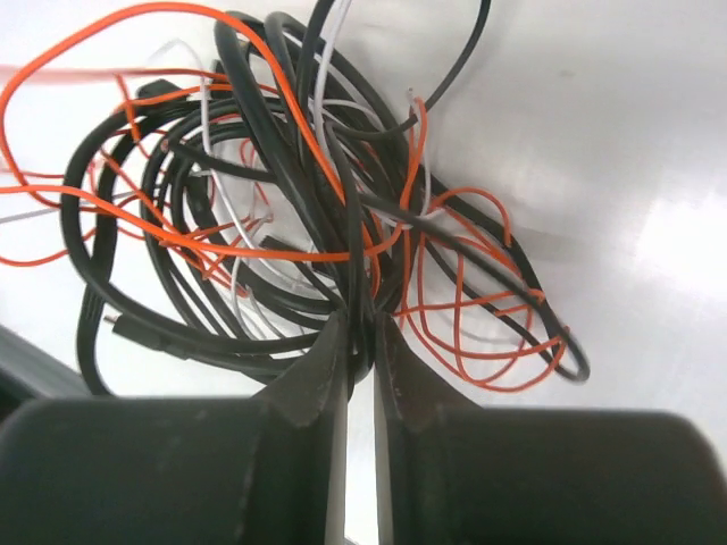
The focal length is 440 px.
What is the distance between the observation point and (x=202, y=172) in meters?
0.201

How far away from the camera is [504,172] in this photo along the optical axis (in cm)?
18.3

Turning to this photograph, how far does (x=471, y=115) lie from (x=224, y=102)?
0.337 feet

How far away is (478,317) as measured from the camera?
0.199 metres

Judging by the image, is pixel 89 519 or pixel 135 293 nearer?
pixel 89 519

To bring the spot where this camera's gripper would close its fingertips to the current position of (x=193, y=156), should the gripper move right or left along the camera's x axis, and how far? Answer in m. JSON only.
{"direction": "left", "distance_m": 0.067}

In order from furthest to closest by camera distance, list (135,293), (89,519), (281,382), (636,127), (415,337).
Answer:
(135,293)
(415,337)
(636,127)
(281,382)
(89,519)

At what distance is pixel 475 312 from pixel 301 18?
16.1 cm

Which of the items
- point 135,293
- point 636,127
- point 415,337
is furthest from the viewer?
point 135,293

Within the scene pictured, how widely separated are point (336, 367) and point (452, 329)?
11.7 centimetres

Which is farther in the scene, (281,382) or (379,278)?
(379,278)

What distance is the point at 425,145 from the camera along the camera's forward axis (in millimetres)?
195

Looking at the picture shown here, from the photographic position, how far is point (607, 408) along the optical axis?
0.182 metres

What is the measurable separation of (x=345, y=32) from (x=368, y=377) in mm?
167

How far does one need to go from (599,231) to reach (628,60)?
0.202 feet

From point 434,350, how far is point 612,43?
0.141 meters

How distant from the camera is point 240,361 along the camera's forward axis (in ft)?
0.564

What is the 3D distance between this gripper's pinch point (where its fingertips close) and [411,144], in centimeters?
8.9

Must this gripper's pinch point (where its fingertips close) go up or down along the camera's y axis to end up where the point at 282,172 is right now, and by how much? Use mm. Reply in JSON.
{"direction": "up", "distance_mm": 51}

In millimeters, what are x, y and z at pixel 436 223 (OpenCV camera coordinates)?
(32, -25, 199)

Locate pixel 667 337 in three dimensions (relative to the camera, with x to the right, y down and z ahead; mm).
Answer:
(116, 23, 168)

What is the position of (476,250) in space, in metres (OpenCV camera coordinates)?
(0.048, -0.012, 0.190)

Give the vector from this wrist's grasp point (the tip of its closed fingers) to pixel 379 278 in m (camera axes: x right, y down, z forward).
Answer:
(0.008, -0.018, 0.032)

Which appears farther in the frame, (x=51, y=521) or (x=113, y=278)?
(x=113, y=278)

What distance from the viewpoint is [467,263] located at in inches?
7.70

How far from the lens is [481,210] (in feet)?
0.621

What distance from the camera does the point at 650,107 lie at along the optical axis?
0.517 feet
